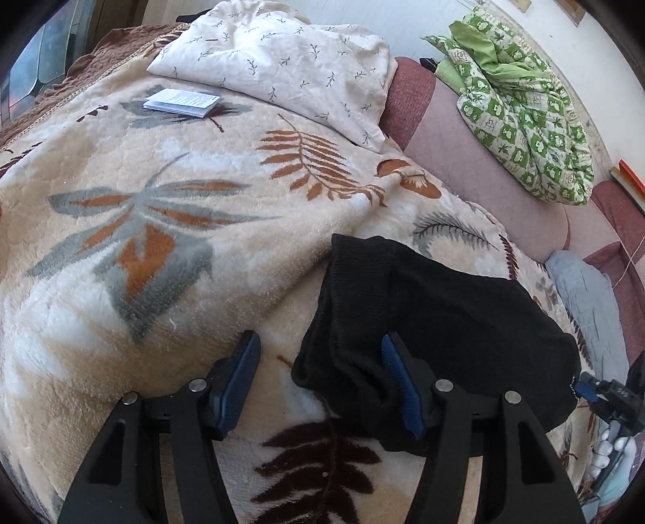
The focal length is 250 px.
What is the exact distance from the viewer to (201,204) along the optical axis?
13.9cm

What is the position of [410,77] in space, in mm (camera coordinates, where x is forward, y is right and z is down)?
(370, 183, -397)

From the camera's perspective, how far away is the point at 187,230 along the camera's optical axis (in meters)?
0.116

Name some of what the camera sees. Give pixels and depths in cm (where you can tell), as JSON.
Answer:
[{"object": "pale grey-blue cushion", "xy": [584, 298]}, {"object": "crumpled green-and-white patterned cloth", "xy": [520, 113]}, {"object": "folded paper booklet", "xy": [182, 103], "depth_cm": 19.5}, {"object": "black pants", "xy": [443, 319]}, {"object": "leaf-print fleece blanket", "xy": [161, 225], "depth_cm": 11.1}]

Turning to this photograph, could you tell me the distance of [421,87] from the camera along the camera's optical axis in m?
0.369

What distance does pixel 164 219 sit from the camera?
0.116 metres

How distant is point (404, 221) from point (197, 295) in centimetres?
22.1

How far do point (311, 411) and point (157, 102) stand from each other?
32.4 cm

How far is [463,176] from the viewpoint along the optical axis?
44.3 cm

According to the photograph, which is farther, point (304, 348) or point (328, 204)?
point (328, 204)

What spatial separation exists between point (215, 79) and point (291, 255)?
305 mm

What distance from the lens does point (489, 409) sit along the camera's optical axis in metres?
0.060

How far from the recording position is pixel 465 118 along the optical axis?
367mm

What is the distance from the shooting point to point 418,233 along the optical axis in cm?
25.7

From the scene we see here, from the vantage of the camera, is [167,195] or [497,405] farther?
[167,195]

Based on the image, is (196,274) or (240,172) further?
(240,172)

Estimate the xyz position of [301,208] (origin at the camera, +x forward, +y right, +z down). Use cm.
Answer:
(17.3, -1.4, -4.5)

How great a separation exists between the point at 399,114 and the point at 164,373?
51.3cm
